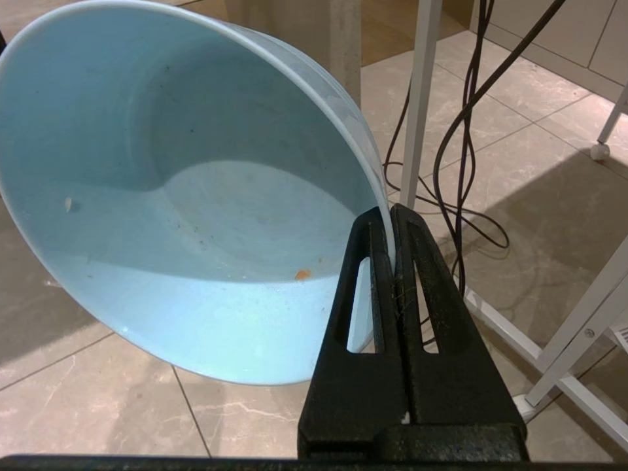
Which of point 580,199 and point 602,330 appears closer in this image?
point 602,330

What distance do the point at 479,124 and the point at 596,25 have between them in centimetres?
49.9

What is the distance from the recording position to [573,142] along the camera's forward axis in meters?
1.181

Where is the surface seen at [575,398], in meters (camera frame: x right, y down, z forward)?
(0.389, 0.243, 0.583)

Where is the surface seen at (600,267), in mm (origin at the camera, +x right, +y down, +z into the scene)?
(655, 73, 895)

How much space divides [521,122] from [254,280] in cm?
133.0

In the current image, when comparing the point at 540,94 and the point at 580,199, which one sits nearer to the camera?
the point at 580,199

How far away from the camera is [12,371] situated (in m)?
0.881

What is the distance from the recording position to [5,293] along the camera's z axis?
1019mm

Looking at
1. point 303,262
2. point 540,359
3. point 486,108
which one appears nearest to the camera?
point 303,262

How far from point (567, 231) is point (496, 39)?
955 mm

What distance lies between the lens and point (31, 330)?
3.099ft

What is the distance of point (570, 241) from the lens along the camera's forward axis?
0.948 meters

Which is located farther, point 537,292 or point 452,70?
point 452,70

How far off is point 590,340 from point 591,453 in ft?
1.040

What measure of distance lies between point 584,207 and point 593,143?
0.958 ft

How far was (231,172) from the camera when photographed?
0.169 meters

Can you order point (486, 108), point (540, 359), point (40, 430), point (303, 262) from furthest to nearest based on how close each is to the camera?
point (486, 108), point (40, 430), point (540, 359), point (303, 262)

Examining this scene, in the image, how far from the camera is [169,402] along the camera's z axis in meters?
0.802

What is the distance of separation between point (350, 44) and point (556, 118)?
2.871 ft

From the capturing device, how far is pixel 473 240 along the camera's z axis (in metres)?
0.980

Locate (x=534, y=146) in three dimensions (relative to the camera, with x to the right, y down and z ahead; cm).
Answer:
(65.1, -26.4, 118.2)

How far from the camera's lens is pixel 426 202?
1078 millimetres
